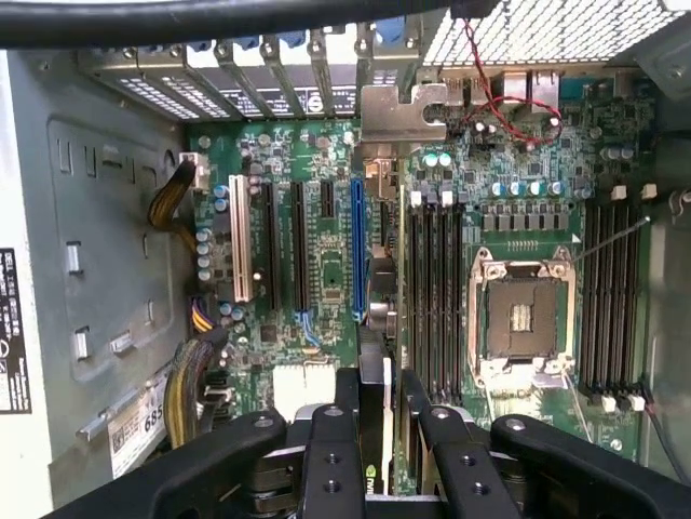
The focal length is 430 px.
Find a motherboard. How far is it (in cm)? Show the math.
Position in the image: (522, 319)
Opposite edges: (197, 244), (644, 271)
Size in the image = sqrt((644 - 197)^2 + (271 - 244)^2) = 448 px
True size: about 31.6 cm
Depth = focal length * true size / size in the image = 430 * 31.6 / 448 = 30.3 cm
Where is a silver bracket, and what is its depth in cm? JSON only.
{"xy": [270, 49], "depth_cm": 18.1}
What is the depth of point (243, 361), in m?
0.311
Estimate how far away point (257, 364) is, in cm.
31.0
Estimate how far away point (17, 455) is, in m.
0.164
